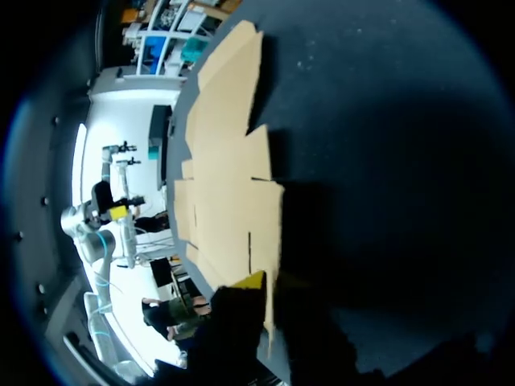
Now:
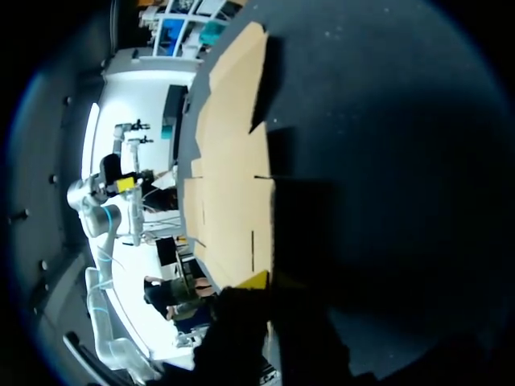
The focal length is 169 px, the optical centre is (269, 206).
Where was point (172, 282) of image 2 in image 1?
[170, 303]
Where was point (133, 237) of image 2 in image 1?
[127, 259]
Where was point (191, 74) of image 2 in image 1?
[175, 92]
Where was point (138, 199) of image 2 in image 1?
[129, 221]
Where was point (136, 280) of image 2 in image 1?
[134, 303]
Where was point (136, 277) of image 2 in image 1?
[134, 299]
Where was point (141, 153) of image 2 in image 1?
[129, 176]
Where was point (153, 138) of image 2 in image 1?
[140, 159]
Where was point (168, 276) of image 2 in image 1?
[165, 296]
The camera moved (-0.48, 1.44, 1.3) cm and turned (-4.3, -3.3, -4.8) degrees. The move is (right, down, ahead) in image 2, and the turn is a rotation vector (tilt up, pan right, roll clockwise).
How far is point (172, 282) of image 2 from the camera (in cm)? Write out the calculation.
Same point in image 1: (170, 303)
Lens distortion: too large to triangulate
Depth ~ 188.2 cm
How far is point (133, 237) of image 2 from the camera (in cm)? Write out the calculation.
Same point in image 1: (127, 259)
Lens distortion: too large to triangulate
Depth ~ 124.9 cm
